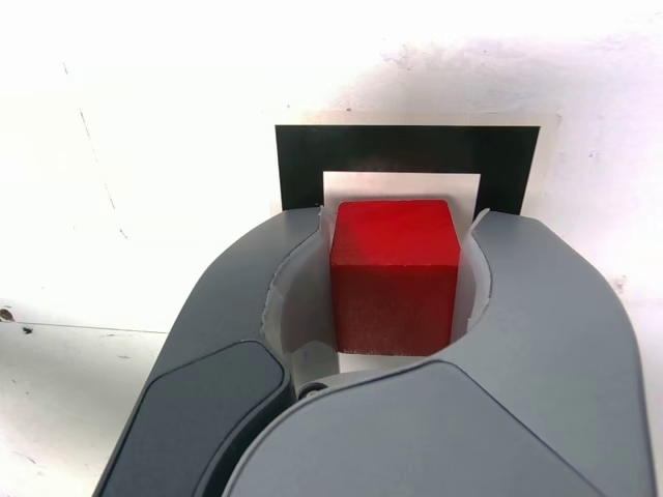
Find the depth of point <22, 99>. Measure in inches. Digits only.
6.3
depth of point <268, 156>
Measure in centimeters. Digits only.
16.2
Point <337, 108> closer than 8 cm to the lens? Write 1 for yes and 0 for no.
0
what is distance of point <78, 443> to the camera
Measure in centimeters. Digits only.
28.2
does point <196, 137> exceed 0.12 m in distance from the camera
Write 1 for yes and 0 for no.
1
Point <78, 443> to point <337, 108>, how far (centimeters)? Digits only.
29.3
